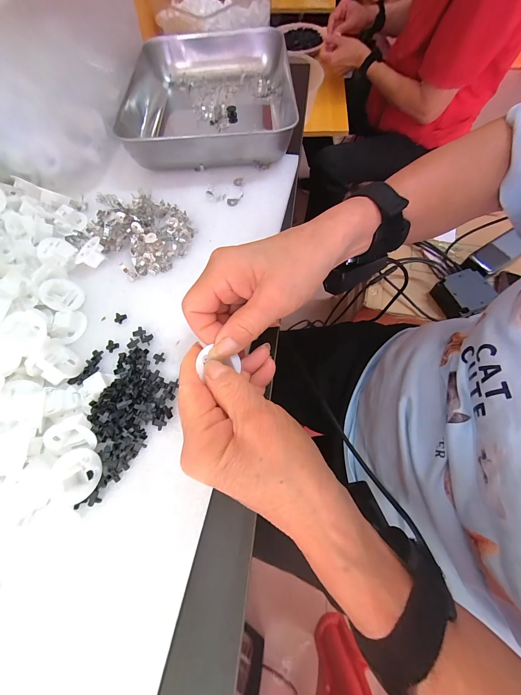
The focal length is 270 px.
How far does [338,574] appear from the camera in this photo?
0.480 ft

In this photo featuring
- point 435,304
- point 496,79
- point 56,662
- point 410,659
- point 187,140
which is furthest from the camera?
point 496,79

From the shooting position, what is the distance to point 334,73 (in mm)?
649

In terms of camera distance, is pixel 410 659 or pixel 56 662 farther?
pixel 56 662

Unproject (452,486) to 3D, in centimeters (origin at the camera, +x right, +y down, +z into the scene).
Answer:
(16.2, 11.3, 24.0)

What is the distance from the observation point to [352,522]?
154mm

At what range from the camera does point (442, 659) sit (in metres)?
0.144

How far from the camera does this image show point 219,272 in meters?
0.169

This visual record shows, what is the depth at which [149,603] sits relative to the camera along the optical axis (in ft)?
0.633

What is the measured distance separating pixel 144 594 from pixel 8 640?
0.077 meters

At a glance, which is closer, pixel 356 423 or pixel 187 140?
pixel 187 140

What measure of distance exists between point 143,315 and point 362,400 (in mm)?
273

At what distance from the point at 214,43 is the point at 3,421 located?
514 mm

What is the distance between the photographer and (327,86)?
2.182 ft

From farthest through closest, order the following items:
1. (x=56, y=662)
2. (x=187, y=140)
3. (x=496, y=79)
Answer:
(x=496, y=79), (x=187, y=140), (x=56, y=662)

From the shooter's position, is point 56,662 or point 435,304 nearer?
point 56,662

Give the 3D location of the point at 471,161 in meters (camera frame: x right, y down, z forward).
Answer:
(0.181, -0.163, 0.215)

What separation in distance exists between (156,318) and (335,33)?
0.969 m

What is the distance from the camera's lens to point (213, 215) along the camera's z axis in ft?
0.916

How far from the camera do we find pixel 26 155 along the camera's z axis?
0.276 metres

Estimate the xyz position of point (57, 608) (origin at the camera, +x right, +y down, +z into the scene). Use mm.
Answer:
(-127, 159, 188)

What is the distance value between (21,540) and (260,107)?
0.543 meters

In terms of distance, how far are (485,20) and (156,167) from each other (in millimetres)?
752
